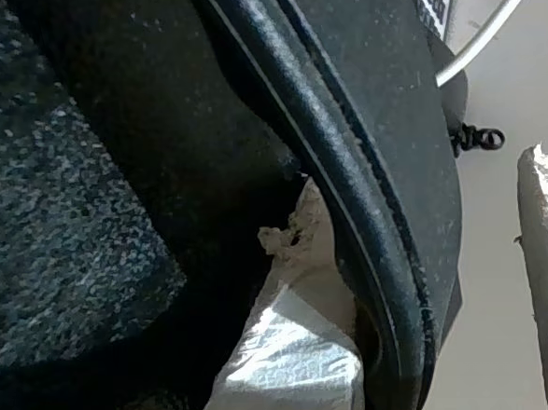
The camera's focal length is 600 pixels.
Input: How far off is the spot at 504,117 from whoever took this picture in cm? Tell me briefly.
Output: It's roughly 42.6 cm from the lens.
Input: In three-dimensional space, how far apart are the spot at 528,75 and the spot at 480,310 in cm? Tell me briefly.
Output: My estimate is 17.8 cm.
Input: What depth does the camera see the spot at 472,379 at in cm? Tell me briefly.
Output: It's roughly 42.6 cm from the lens.
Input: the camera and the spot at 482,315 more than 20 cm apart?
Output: Yes.
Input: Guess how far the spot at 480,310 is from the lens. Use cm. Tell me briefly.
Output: Depth: 42.7 cm.
